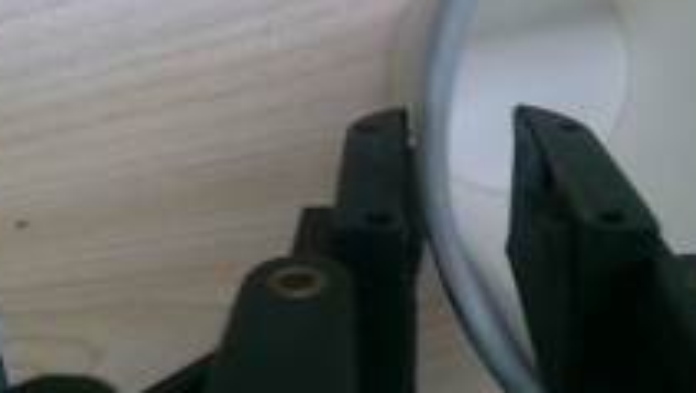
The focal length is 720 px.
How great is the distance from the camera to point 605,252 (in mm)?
76

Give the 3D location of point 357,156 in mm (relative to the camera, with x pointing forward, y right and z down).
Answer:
(93, 1, -5)

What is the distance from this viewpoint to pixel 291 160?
7.29 inches

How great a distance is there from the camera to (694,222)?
17.2 centimetres

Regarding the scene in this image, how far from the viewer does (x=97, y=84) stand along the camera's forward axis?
0.178m

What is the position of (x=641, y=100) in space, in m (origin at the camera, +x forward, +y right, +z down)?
(0.188, 0.079, -0.026)

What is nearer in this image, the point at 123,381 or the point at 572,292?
the point at 572,292

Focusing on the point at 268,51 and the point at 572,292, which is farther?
the point at 268,51

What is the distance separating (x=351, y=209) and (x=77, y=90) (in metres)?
0.121

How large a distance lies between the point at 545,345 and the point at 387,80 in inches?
4.29

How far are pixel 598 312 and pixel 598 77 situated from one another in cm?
12.6

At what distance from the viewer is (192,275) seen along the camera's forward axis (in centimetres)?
18.9

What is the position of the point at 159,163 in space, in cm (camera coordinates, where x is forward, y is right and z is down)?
(18.3, -4.7, -0.9)

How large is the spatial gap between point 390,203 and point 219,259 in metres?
0.115

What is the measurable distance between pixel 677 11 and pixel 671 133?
0.104 ft

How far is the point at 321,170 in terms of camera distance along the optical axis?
0.187m

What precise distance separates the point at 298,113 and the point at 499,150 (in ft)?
0.180

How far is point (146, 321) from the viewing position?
0.624 feet

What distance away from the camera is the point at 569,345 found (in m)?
0.080

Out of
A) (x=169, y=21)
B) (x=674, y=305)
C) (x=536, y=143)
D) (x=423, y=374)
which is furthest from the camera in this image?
(x=423, y=374)

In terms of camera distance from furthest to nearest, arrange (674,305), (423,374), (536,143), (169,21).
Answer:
(423,374) → (169,21) → (536,143) → (674,305)

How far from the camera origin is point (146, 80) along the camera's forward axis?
0.179m
